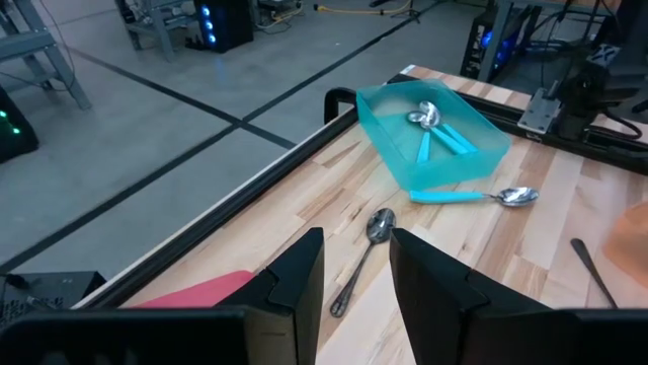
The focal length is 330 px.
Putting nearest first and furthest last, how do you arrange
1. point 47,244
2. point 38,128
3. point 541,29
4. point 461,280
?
point 461,280
point 47,244
point 38,128
point 541,29

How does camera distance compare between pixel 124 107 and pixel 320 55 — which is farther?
pixel 320 55

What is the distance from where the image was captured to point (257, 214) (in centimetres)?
50.2

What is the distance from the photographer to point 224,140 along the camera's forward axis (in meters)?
2.106

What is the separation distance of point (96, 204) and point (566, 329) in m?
2.098

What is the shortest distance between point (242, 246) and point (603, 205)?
54.8cm

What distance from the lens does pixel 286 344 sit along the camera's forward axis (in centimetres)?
5.2

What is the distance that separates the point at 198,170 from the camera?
1.891 meters

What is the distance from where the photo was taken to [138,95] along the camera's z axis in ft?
8.457

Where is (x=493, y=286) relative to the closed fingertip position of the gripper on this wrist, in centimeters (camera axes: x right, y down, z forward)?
(2.4, 0.1, -4.3)

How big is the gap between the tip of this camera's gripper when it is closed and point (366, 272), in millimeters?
330

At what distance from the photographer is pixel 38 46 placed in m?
2.105

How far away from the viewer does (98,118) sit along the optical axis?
2.349 metres

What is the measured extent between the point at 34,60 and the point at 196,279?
292.1cm

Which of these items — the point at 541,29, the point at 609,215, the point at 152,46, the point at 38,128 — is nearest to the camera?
the point at 609,215

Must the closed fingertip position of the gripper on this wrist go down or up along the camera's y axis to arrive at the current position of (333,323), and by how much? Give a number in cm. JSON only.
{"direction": "down", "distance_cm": 13.9}

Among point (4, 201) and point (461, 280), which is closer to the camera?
point (461, 280)

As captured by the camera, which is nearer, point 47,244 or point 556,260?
point 556,260

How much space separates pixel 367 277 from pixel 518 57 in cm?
272.2

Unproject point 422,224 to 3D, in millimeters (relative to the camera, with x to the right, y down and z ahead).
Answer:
(139, 57, 479)

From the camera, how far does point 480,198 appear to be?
19.82 inches

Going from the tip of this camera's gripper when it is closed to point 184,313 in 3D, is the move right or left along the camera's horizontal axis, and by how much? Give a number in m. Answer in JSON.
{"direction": "left", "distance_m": 0.026}

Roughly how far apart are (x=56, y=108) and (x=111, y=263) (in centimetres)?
173.7

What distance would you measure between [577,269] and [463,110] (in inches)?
12.91

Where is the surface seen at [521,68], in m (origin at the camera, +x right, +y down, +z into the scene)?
(1.412, -0.850, 2.360)

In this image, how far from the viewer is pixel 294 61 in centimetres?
296.7

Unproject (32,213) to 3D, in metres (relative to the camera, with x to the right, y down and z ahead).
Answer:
(-1.535, 0.145, 1.692)
